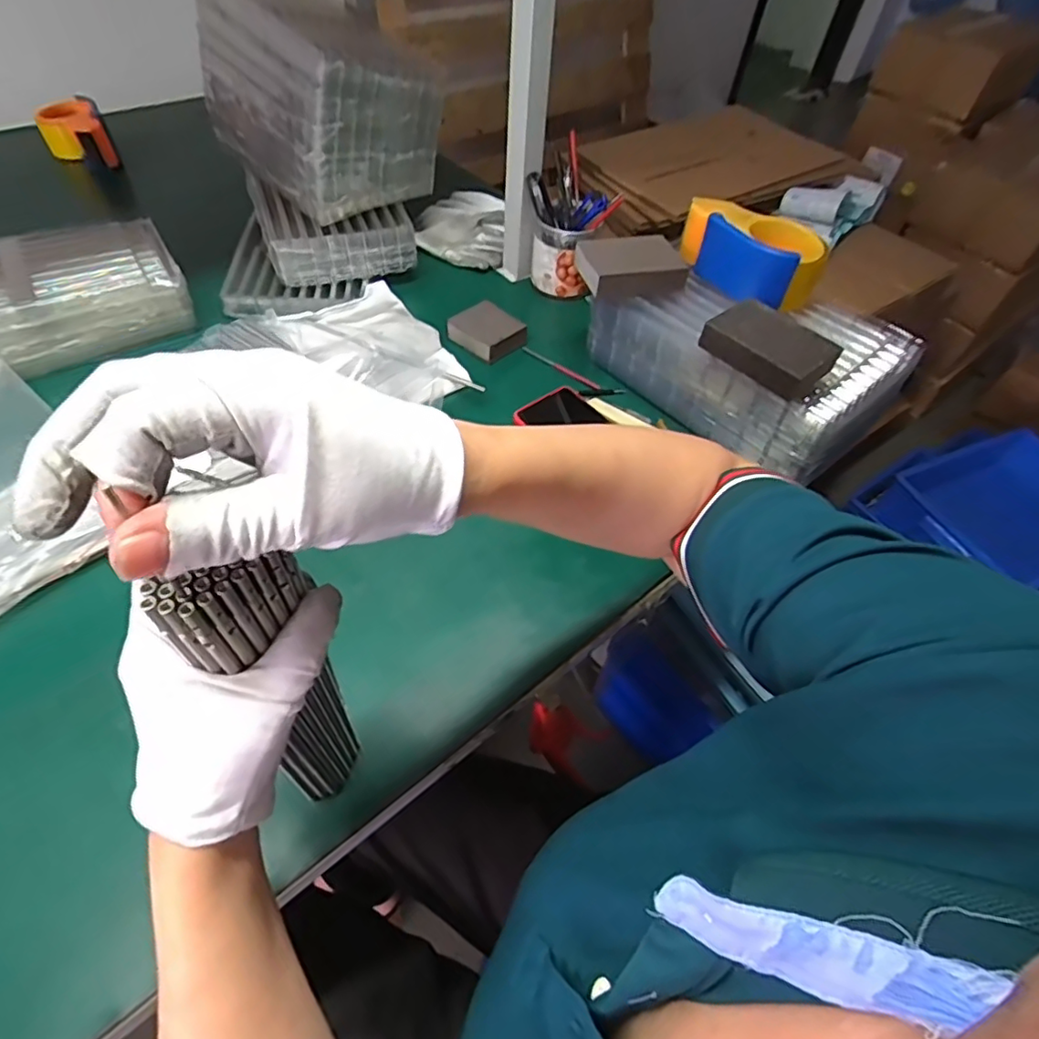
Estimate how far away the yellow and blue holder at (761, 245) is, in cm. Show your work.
Edges: (681, 236), (821, 274)
Real size ≈ 15.2 cm
Apparent size = sqrt((821 - 681)^2 + (274 - 236)^2) = 145 px
Focal length ≈ 590 px
Distance = focal length * real size / apparent size = 590 * 15.2 / 145 = 61.8 cm
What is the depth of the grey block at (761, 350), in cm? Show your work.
Edges: (716, 315), (821, 378)
Real size ≈ 11.2 cm
Apparent size = sqrt((821 - 716)^2 + (378 - 315)^2) = 122 px
Distance = focal length * real size / apparent size = 590 * 11.2 / 122 = 54.2 cm
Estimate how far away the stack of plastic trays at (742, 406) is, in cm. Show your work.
Edges: (594, 298), (868, 432)
Real size ≈ 32.8 cm
Apparent size = sqrt((868 - 594)^2 + (432 - 298)^2) = 305 px
Distance = focal length * real size / apparent size = 590 * 32.8 / 305 = 63.4 cm
